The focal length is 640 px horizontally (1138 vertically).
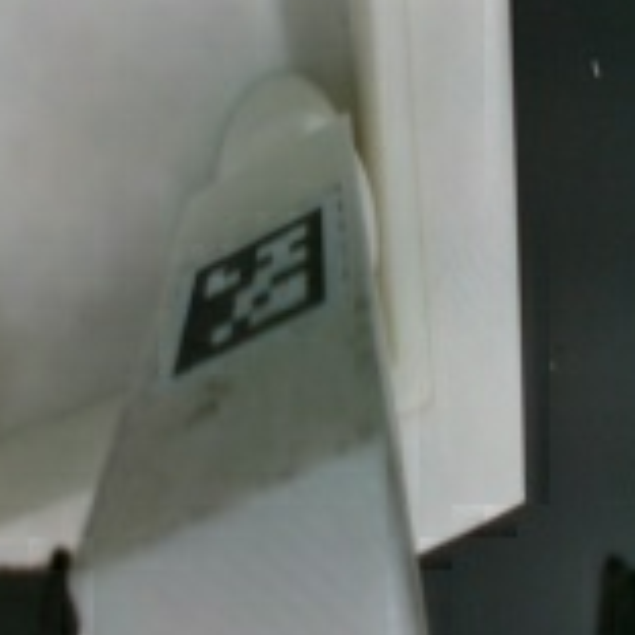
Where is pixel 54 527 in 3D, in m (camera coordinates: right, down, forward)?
(-0.054, 0.024, 0.131)

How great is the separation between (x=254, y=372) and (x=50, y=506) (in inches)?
3.02

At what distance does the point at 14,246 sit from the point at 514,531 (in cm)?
13.9

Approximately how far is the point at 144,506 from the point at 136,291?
0.091m

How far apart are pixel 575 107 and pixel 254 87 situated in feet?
0.268

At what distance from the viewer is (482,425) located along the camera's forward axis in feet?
0.472

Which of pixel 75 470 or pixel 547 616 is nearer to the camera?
pixel 75 470

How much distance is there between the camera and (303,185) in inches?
4.22

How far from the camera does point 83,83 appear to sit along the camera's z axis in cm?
13.9

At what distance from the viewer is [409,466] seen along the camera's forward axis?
0.143 metres

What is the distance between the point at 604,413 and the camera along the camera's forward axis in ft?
0.604

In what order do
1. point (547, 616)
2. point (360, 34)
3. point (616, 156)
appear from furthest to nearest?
1. point (547, 616)
2. point (616, 156)
3. point (360, 34)

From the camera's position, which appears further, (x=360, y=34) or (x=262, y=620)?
(x=360, y=34)

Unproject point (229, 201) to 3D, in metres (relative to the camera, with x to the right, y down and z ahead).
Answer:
(-0.016, -0.012, 0.117)

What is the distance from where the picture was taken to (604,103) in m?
0.165

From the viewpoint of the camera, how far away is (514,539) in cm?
18.8

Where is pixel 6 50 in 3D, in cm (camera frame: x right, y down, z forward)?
(-6.7, -3.2, 13.5)

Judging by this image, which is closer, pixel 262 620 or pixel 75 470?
pixel 262 620

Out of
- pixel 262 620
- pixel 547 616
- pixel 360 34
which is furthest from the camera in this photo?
pixel 547 616

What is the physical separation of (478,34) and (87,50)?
82 mm

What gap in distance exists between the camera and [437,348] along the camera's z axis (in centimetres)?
13.8

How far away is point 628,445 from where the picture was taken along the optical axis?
0.616 ft

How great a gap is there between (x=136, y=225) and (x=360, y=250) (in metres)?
0.079
